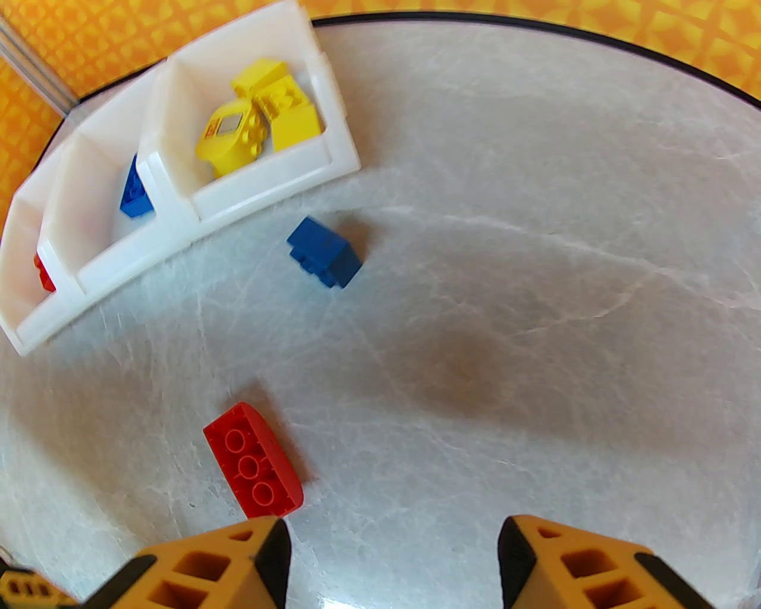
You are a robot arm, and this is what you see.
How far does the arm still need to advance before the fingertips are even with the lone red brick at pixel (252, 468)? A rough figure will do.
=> 8 cm.
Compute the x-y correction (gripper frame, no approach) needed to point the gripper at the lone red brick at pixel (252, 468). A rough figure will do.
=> 7 cm left and 7 cm down.
